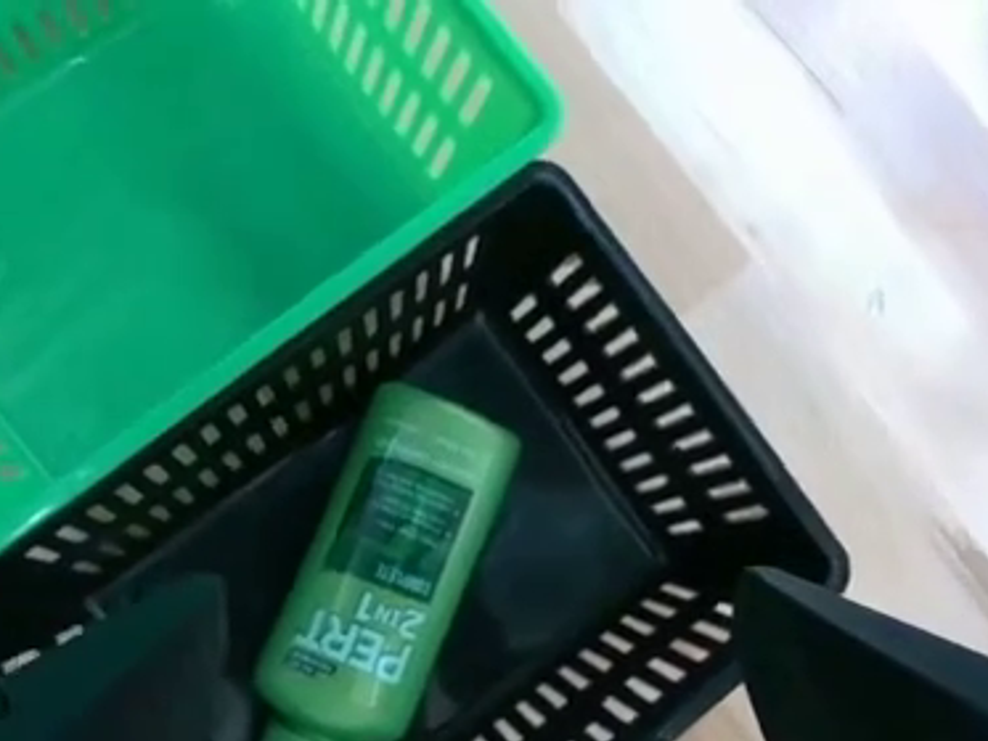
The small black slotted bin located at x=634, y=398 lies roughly 109 mm from the fingertips.
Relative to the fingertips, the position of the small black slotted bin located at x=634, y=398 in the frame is higher.
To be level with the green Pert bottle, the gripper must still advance 80 mm.
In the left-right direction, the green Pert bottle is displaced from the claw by 18 mm to the left.
